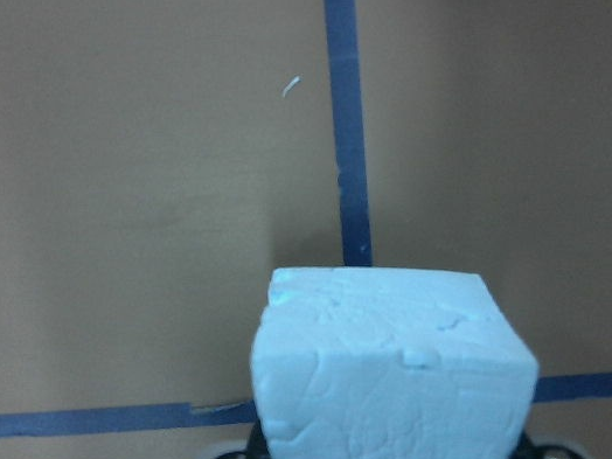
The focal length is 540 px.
The real-world distance between the surface at <103, 180> and the surface at <126, 32> is approximately 5.0 centimetres.
The estimated depth of the surface at <53, 313> from the camera is 20.0 centimetres.
The distance separating the surface at <463, 190> and the surface at <80, 400> is roughly 15.8 centimetres.
